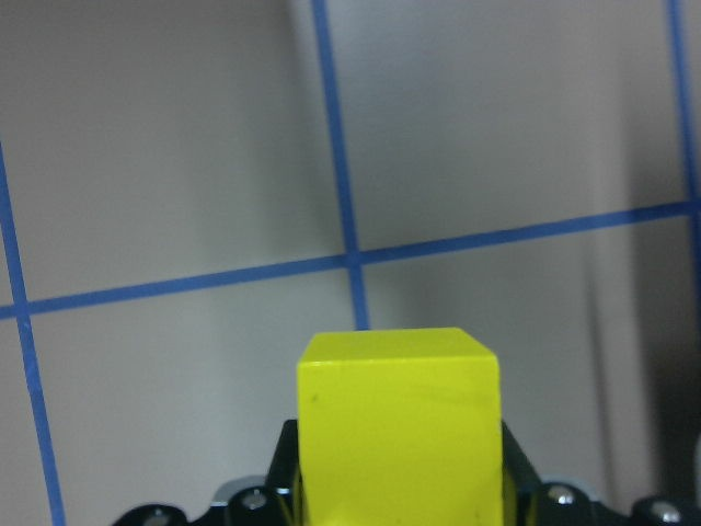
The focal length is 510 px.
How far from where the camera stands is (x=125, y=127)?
13.94 inches

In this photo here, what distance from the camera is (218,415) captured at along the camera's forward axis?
36.0cm

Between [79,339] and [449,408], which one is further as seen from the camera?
[79,339]

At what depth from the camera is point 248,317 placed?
1.172ft

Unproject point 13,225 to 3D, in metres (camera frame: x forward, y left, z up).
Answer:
(0.357, 0.240, 0.028)

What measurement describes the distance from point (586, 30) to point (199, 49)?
269 millimetres

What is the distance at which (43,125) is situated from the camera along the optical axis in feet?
1.163

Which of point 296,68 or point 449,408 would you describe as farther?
point 296,68

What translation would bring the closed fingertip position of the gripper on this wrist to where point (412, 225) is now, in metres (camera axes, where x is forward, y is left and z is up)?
(0.195, -0.029, 0.085)

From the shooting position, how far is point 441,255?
355mm

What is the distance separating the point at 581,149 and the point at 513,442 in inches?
10.87

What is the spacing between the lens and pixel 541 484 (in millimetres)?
115

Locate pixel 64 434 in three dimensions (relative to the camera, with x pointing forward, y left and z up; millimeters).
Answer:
(362, 206, -121)

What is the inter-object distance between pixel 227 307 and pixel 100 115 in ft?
0.526

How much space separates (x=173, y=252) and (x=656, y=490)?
14.94 inches

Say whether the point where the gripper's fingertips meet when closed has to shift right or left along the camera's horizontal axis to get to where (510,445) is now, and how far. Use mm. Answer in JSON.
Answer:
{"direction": "right", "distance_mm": 30}

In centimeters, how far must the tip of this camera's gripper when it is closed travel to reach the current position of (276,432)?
21.9

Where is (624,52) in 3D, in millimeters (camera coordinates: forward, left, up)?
(351, -188, 148)

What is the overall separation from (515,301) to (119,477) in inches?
12.08

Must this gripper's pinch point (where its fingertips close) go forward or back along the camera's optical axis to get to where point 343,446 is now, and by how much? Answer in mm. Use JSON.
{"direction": "back", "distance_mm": 32}

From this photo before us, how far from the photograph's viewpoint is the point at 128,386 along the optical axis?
36.0cm

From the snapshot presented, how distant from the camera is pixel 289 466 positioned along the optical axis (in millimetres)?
128

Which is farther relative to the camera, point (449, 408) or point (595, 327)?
point (595, 327)

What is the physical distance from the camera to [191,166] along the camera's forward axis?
354 millimetres

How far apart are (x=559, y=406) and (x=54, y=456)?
1.182 feet
